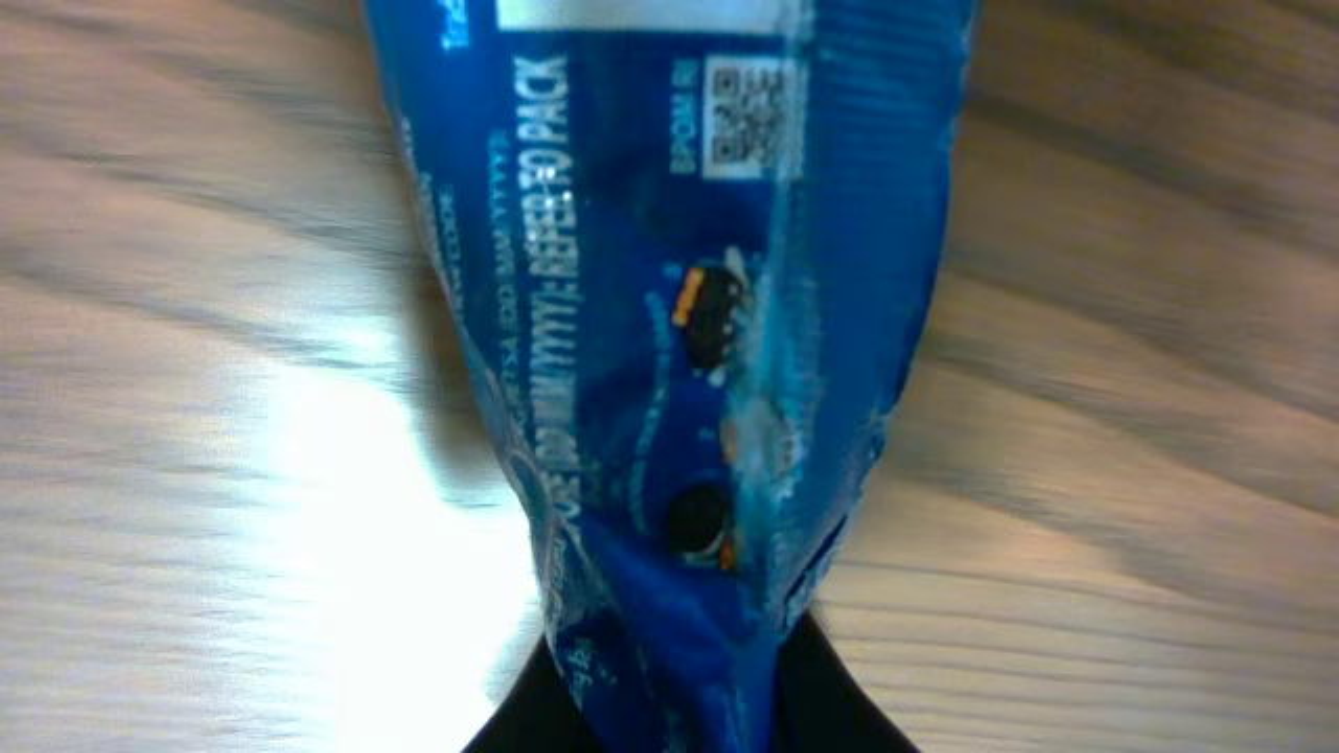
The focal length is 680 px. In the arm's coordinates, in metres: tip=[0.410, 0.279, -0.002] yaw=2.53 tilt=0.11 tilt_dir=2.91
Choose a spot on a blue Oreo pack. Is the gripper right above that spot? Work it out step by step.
Blue Oreo pack: pixel (676, 153)
Spot straight below the gripper: (659, 602)
Offset right in the picture: about 0.000 m
Offset up in the picture: about 0.063 m
Picture right, in the arm's axes = (cos(yaw), sin(yaw)) = (cos(2.53), sin(2.53)) = (-0.819, 0.574)
Picture up, in the arm's axes = (-sin(yaw), cos(yaw)) = (-0.574, -0.819)
Move = offset right * picture right + offset up * picture up = 0.000 * (-0.819, 0.574) + 0.063 * (-0.574, -0.819) = (-0.036, -0.052) m
Goal = tip + move = (0.410, 0.279) + (-0.036, -0.052) = (0.374, 0.227) m
Distance to move = sqrt((-0.036)^2 + (-0.052)^2) = 0.063 m
Lined up (within 0.02 m)? 0.063 >= 0.02, so no
